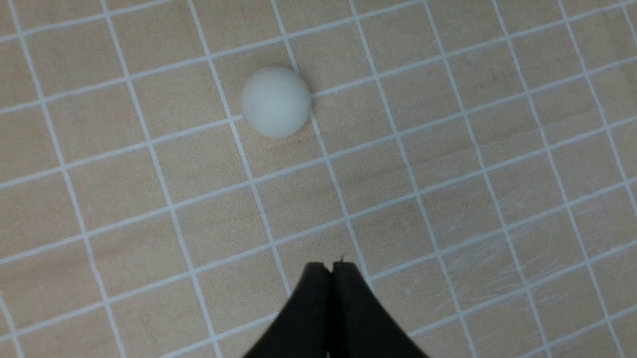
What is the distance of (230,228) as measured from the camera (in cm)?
26.2

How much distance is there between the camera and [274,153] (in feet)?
0.888

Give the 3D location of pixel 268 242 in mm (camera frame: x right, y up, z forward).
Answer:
(-31, -34, 265)

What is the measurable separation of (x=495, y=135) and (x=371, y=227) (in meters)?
0.104

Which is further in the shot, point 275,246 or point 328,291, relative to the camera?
point 275,246

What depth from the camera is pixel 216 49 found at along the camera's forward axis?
27.1cm

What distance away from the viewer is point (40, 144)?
25.0 cm

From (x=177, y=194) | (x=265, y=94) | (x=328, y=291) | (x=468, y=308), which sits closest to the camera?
(x=328, y=291)

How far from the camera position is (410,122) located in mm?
287

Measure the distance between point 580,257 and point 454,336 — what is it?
0.102 metres

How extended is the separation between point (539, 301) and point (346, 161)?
153 millimetres

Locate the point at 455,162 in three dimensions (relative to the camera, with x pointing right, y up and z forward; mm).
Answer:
(86, 15, 289)

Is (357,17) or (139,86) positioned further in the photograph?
(357,17)

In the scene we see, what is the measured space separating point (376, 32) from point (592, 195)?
0.181 metres

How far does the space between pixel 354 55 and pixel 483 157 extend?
0.350 feet

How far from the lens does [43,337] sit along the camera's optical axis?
240 millimetres

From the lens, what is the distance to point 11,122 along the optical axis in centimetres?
24.9

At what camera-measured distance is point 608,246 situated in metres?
0.301

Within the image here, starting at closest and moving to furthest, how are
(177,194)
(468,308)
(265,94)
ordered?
(265,94) < (177,194) < (468,308)

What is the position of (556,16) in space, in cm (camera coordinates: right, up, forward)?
(16.2, 11.7, 31.2)

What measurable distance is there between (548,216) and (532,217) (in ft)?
0.038

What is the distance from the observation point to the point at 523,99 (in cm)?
30.1

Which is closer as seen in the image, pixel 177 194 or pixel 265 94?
pixel 265 94
